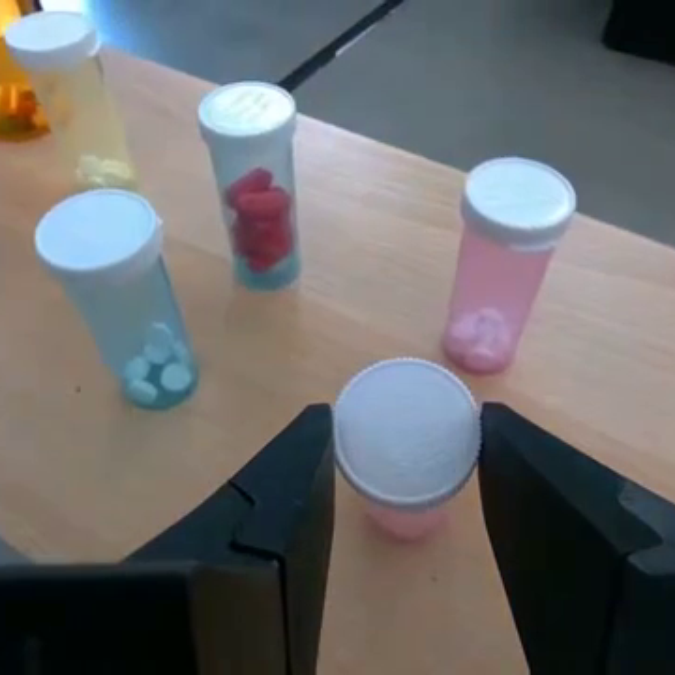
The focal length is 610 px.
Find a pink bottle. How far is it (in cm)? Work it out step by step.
Pixel: (518, 199)
Edges: (460, 248), (541, 282)
Apparent size = √((541 - 460)² + (282 - 248)²) = 88 px
Physical size ≈ 2.2 cm
Distance from the camera = focal length · physical size / apparent size = 610 · 2.2 / 88 = 15.2 cm
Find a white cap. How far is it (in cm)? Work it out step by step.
Pixel: (405, 411)
Edges: (406, 359), (406, 507)
Apparent size = 507 - 359 = 148 px
Physical size ≈ 2.5 cm
Distance from the camera = focal length · physical size / apparent size = 610 · 2.5 / 148 = 10.3 cm
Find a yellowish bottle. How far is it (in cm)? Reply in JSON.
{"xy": [51, 38], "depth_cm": 18.6}
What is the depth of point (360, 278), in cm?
21.2
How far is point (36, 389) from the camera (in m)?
0.18
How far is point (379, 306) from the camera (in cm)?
20.4
